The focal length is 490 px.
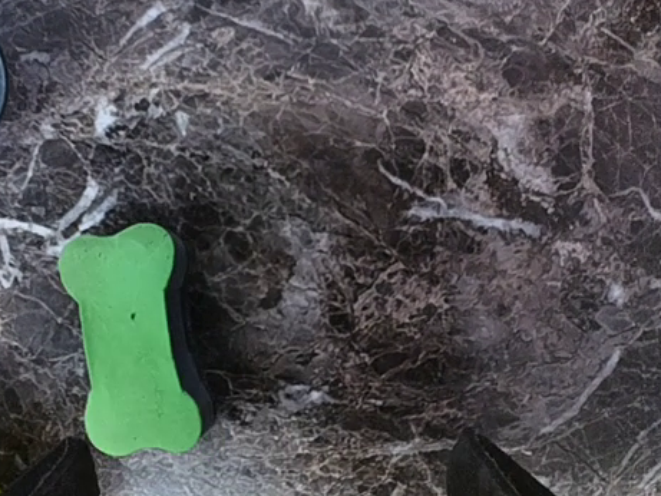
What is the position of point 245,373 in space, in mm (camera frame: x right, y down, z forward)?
(-27, 41, 154)

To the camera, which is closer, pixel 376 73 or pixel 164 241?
pixel 164 241

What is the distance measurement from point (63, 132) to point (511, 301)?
6.73 inches

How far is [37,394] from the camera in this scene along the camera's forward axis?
0.494ft

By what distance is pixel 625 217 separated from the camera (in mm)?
161

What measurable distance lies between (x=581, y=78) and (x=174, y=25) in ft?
0.518

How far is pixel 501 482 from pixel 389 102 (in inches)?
4.93

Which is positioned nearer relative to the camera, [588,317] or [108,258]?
[108,258]

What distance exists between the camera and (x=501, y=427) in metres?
0.154

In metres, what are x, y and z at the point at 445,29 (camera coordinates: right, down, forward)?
(0.044, -0.080, 0.167)

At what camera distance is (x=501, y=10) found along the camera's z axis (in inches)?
6.62

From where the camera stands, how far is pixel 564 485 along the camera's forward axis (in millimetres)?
152

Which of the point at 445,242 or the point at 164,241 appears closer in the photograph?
the point at 164,241

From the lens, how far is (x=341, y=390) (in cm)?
15.4

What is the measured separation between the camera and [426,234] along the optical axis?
0.522ft

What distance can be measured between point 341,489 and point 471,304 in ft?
0.244

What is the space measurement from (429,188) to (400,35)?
0.058m

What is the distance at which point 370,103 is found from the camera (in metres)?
0.163

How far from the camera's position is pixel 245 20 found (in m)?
0.165

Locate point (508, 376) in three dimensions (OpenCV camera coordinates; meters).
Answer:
(0.060, 0.043, 0.155)

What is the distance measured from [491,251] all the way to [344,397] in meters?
0.068
